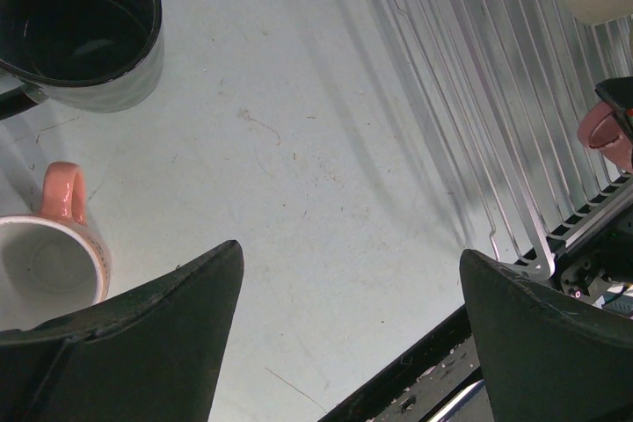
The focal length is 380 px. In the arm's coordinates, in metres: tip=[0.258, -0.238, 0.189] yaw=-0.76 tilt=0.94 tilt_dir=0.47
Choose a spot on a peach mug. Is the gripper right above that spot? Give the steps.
Peach mug: pixel (40, 265)
Spot straight below the gripper: (261, 232)
Gap right in the image ≈ -0.146 m
Gap up in the image ≈ -0.016 m
Image right, in the arm's axes = (cos(yaw), sin(yaw)) = (cos(-0.76), sin(-0.76)) = (0.725, -0.689)
Image up, in the arm's axes = (-sin(yaw), cos(yaw)) = (0.689, 0.725)
Move = gap right × image right + gap up × image up = -0.146 × (0.725, -0.689) + (-0.016) × (0.689, 0.725) = (-0.117, 0.089) m
Target = tip + move = (0.258, -0.238) + (-0.117, 0.089) = (0.141, -0.149) m
Distance to move = √((-0.117)² + 0.089²) = 0.147 m
Lined up (within 0.02 m)? 0.147 ≥ 0.02, so no
